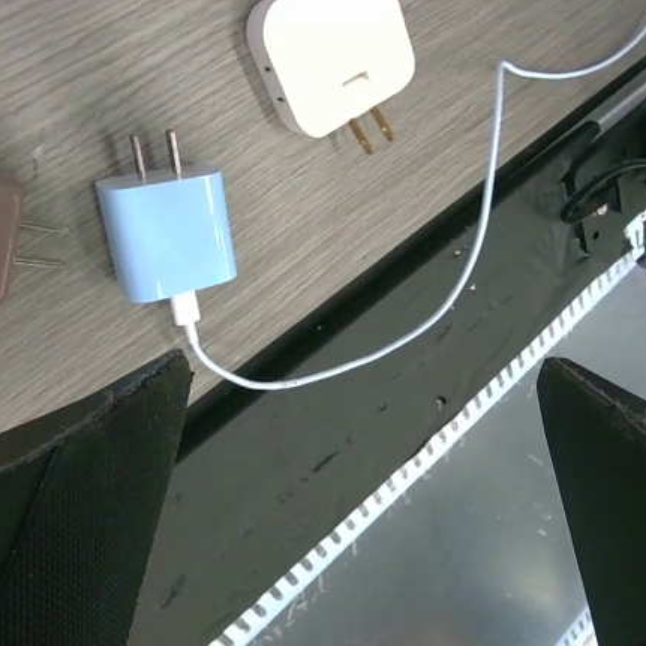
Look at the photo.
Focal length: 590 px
### If the robot picked up the plug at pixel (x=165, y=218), which horizontal direction would it need to carry it to reach the white adapter?
right

### The white adapter won't move. To reach it, does the plug go up or down in the image?
up

